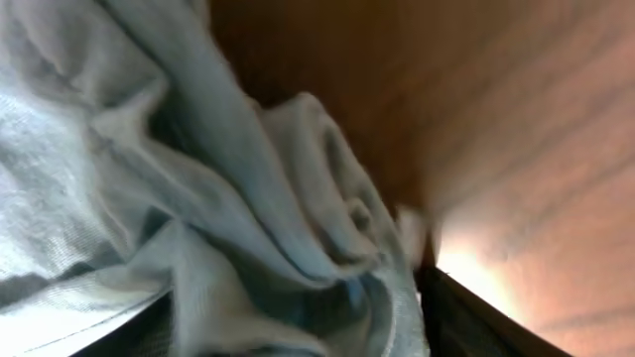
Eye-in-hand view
**How far above or below the gripper's pointing line does the fabric at (184, 192) sit in the in-hand camera? Measure in centimeters.**
3.9 up

**The fabric at (184, 192) is to the right of the end effector, true? Yes or no?**
No

